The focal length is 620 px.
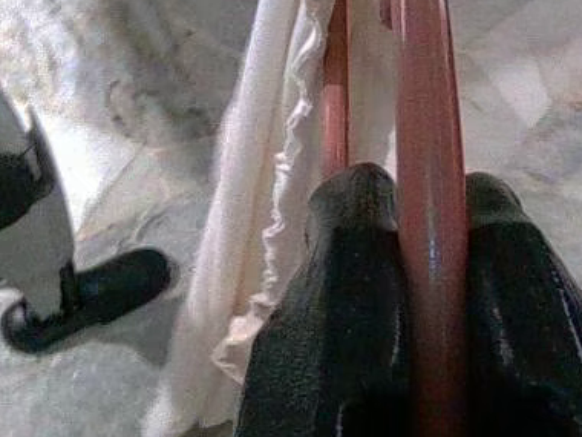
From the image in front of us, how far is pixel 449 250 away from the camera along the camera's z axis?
0.07 metres

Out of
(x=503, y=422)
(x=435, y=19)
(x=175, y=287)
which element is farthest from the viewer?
(x=175, y=287)

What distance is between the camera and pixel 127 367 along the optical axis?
0.73 metres

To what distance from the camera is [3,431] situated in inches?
27.78

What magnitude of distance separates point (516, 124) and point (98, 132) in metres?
0.59

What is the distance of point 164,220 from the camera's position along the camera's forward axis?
0.80 m

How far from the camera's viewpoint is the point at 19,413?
2.337 ft

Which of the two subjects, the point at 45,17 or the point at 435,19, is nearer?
the point at 435,19

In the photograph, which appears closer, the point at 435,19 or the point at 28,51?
the point at 435,19

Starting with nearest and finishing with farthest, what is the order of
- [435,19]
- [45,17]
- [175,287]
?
[435,19], [175,287], [45,17]

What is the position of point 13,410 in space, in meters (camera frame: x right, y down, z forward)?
(-0.293, 0.203, 0.714)

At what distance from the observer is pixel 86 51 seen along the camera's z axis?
2.958 feet

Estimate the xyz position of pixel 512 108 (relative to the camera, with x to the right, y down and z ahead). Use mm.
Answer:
(334, -166, 901)

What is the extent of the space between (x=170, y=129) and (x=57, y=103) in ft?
0.51

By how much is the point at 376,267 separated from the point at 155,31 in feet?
3.02

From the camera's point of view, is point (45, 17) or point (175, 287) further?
point (45, 17)

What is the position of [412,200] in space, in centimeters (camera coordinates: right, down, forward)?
(1.4, -0.2, 7.0)

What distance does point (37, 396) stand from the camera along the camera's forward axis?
719 millimetres

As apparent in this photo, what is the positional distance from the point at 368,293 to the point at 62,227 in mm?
521

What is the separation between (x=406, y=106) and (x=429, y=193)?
0.039 feet

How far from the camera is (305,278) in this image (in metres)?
0.07

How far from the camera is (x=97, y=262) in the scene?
2.537 ft

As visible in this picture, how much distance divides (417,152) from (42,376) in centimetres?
73.7
